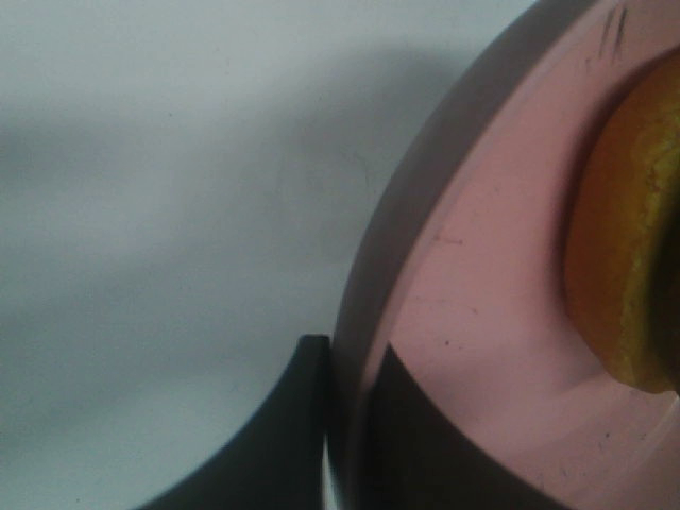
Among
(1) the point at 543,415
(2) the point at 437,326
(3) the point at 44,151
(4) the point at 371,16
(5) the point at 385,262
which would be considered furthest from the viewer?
(4) the point at 371,16

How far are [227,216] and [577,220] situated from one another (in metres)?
0.149

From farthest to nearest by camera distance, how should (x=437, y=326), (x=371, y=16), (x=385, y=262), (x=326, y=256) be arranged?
(x=326, y=256) → (x=371, y=16) → (x=437, y=326) → (x=385, y=262)

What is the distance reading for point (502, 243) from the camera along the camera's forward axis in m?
0.128

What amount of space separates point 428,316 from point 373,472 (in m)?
0.043

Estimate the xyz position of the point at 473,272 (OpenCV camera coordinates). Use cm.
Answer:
(3.2, 0.9, 12.5)

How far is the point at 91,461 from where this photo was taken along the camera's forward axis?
0.238 m

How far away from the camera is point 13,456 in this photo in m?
0.217

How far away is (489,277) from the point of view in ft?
0.423

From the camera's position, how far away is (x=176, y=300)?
9.33 inches

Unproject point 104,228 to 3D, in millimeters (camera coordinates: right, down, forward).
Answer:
(-92, -2, 209)

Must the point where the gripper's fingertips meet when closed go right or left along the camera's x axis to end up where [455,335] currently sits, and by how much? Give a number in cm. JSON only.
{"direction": "right", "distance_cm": 2.8}

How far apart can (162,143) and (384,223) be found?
145 millimetres

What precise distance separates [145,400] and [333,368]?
0.577 ft

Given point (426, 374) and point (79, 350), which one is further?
point (79, 350)

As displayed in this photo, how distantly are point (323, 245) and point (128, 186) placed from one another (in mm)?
103

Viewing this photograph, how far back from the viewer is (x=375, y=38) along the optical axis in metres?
0.250

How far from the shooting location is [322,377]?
9.6 centimetres

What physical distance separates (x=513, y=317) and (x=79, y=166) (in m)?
0.159

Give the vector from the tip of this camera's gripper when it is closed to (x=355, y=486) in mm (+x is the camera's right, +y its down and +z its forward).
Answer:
(3, 14, -25)

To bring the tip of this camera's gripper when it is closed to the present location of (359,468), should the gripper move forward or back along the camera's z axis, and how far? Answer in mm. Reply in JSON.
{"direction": "back", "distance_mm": 26}

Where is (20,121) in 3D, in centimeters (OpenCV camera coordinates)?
(-10.8, -3.8, 18.2)

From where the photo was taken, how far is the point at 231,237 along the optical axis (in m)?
0.241

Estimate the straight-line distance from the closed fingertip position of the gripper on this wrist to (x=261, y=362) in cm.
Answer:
16.6

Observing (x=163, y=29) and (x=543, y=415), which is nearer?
(x=543, y=415)

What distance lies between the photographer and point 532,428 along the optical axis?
152 millimetres

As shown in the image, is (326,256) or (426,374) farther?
(326,256)
